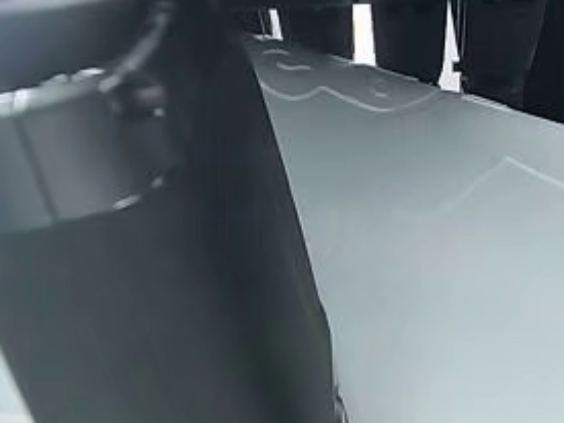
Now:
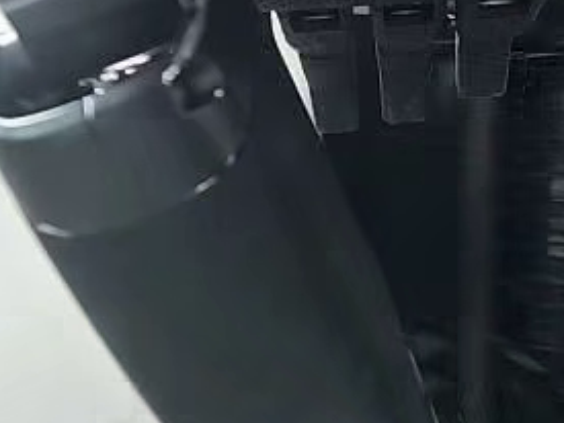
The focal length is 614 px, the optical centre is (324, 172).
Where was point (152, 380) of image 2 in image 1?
on the gripper
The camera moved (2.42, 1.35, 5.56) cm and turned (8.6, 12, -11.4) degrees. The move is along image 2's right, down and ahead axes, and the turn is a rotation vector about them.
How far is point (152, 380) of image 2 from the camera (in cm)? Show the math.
Match in image 1: it moves with the camera, so can't triangulate
Estimated depth ~ 7.4 cm
